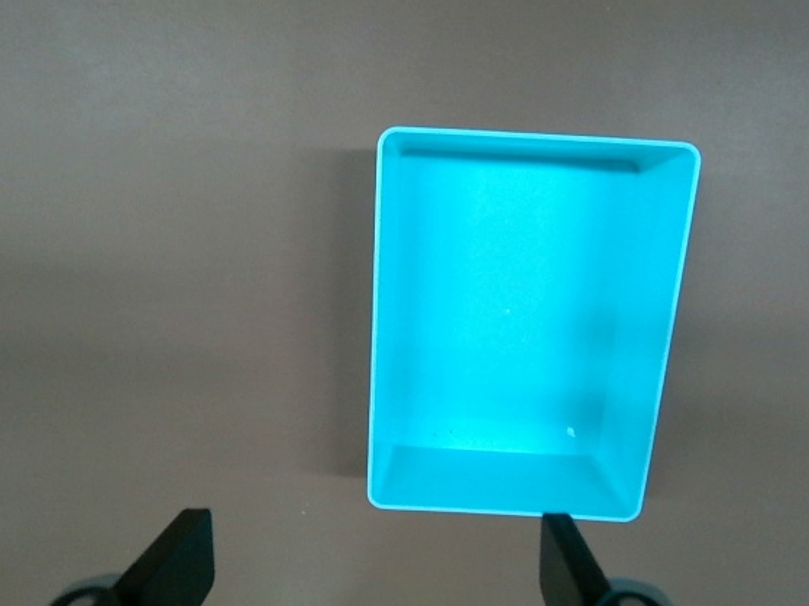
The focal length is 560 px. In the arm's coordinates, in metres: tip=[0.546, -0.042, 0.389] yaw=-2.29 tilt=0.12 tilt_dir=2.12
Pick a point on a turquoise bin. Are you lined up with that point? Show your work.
Turquoise bin: pixel (517, 493)
Where the gripper would land: (417, 292)
Offset right in the picture: about 0.092 m
Offset up in the picture: about -0.177 m
Picture right, in the arm's axes = (cos(yaw), sin(yaw)) = (cos(-2.29), sin(-2.29)) = (-0.659, -0.752)
Picture up, in the arm's axes = (-sin(yaw), cos(yaw)) = (0.752, -0.659)
Move = offset right * picture right + offset up * picture up = 0.092 * (-0.659, -0.752) + (-0.177) * (0.752, -0.659) = (-0.194, 0.047) m
New position = tip + move = (0.546, -0.042) + (-0.194, 0.047) = (0.352, 0.005) m
Length of the move = sqrt((-0.194)^2 + 0.047^2) = 0.200 m
Lined up (within 0.02 m)? 0.200 >= 0.02, so no
